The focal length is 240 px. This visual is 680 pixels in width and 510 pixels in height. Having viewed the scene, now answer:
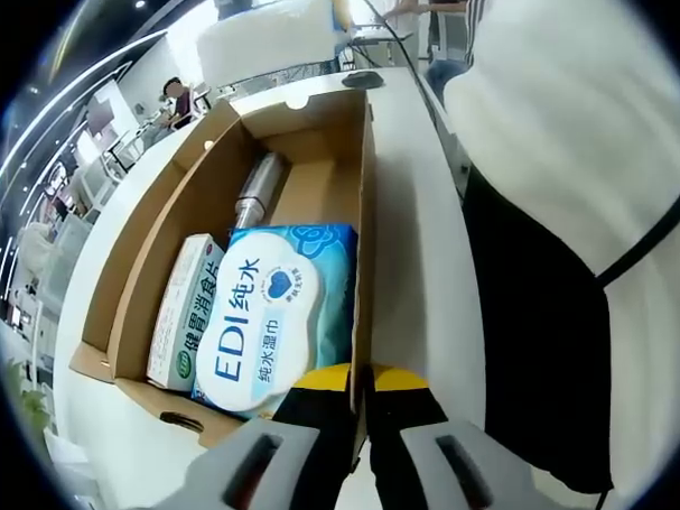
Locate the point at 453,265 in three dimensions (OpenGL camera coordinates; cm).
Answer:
(9.4, -0.8, -18.1)

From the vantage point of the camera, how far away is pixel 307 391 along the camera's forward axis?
82 mm

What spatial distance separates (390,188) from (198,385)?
245mm

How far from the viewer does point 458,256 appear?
0.185 meters

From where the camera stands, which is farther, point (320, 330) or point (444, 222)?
point (444, 222)

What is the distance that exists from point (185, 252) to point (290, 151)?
0.603 feet

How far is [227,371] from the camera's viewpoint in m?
0.110

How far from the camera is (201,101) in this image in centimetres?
209.1

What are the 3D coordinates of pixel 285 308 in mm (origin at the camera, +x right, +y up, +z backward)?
(-30, -29, -123)

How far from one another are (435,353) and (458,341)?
0.020m

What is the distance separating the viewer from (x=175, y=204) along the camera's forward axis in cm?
15.9

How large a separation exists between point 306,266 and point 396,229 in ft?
0.355

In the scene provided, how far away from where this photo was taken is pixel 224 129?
252 millimetres

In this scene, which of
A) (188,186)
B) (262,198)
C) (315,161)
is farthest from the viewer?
(315,161)

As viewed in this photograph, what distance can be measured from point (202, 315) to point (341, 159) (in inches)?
9.12

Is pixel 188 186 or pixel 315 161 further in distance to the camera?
pixel 315 161

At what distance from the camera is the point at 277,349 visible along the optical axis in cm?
11.3

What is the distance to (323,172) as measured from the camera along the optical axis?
27.3 centimetres

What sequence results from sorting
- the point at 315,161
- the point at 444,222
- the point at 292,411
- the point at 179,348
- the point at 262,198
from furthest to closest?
1. the point at 315,161
2. the point at 262,198
3. the point at 444,222
4. the point at 179,348
5. the point at 292,411

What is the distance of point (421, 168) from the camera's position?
0.250 meters

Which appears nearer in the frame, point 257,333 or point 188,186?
point 257,333

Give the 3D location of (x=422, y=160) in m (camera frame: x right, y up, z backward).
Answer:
(0.097, 0.113, -0.256)

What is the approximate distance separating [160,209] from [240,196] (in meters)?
0.156
